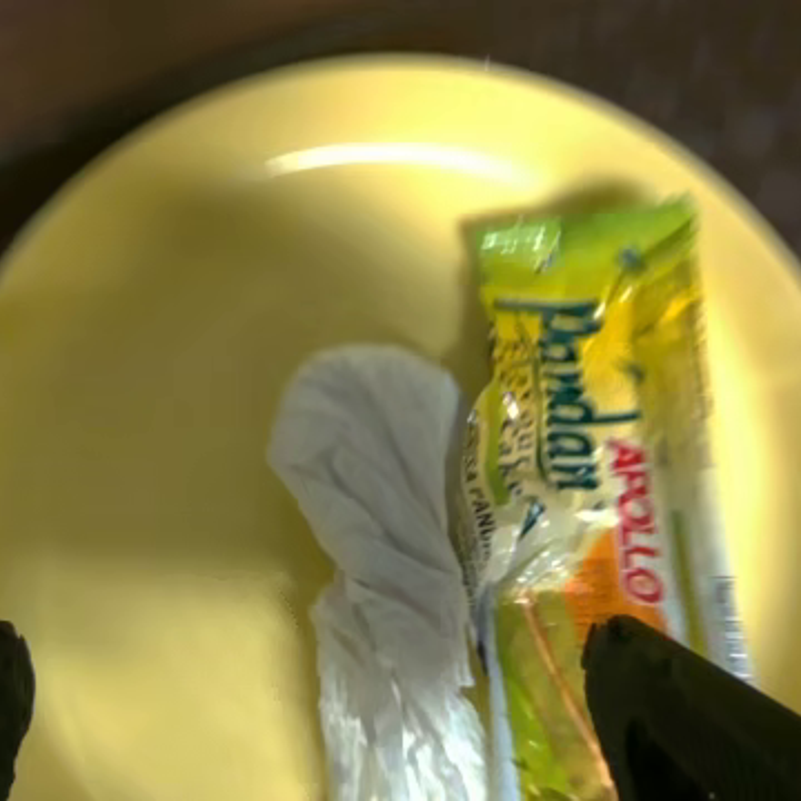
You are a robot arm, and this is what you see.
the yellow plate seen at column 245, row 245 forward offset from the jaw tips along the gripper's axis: 0.09m
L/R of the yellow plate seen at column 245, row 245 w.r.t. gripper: Left
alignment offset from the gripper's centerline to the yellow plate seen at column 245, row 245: 0.01m left, 0.03m up
